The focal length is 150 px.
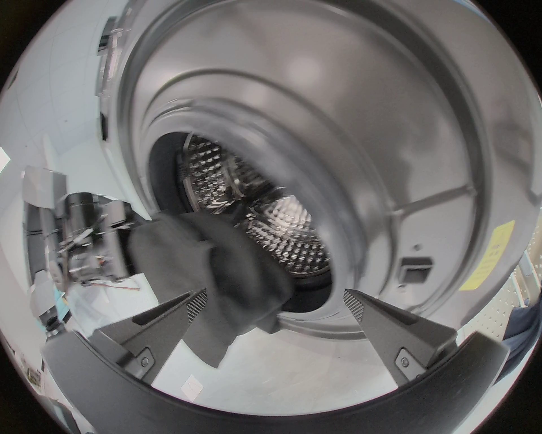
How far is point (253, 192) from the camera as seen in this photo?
0.503 meters

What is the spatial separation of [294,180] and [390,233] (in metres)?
0.058

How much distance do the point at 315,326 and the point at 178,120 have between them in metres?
0.307

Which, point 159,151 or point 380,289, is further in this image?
point 159,151

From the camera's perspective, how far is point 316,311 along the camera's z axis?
0.496 feet

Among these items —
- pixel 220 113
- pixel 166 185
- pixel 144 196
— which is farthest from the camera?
pixel 144 196

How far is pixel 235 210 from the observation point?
475mm

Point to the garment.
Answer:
[226, 277]

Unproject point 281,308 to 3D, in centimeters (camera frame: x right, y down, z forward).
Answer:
(1.6, 14.9, 21.2)

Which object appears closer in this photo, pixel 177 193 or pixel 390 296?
pixel 390 296

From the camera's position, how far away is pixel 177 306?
0.199 feet

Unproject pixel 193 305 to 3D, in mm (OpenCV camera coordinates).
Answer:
(-48, 55, 75)

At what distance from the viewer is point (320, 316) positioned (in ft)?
0.486

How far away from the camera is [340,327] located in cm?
16.3

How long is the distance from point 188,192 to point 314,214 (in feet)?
0.903

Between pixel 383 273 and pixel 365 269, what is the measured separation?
14 mm

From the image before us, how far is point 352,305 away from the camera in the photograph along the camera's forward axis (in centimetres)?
8.4

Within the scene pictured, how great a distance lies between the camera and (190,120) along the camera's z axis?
0.073 m
